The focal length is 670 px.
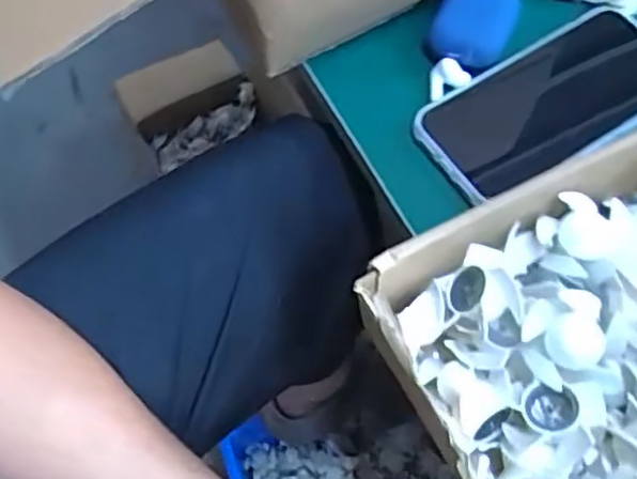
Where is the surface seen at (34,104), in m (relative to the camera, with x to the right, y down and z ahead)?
(-0.626, -0.298, 1.468)

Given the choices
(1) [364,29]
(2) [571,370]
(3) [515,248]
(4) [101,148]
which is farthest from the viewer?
(4) [101,148]

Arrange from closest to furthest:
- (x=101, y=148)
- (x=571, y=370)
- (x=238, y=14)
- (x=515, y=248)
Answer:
(x=571, y=370) < (x=515, y=248) < (x=238, y=14) < (x=101, y=148)

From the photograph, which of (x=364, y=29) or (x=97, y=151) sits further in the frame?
(x=97, y=151)

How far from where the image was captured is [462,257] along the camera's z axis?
1.081 feet

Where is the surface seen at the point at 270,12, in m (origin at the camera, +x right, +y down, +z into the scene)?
(-0.028, -0.133, 0.391)

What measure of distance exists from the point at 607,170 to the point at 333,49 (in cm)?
20.2

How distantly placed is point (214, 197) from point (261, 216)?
3.3 cm

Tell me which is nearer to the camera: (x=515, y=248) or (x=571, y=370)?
(x=571, y=370)

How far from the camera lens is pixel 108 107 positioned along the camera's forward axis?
1295 mm

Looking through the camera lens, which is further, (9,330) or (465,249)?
(9,330)

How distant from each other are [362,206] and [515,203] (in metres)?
0.130

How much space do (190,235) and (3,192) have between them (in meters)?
1.141

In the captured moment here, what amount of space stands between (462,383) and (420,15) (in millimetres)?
257

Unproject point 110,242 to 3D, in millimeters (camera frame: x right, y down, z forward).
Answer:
(-140, 2, 450)

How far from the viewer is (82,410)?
375 mm

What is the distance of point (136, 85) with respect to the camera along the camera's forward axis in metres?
1.144

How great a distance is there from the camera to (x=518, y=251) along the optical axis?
1.138 ft

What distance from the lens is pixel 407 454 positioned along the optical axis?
2.879ft

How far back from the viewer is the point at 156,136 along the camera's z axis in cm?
116.1

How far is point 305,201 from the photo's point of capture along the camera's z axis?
0.435 metres

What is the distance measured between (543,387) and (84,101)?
1.213m

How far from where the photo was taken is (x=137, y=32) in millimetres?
1232
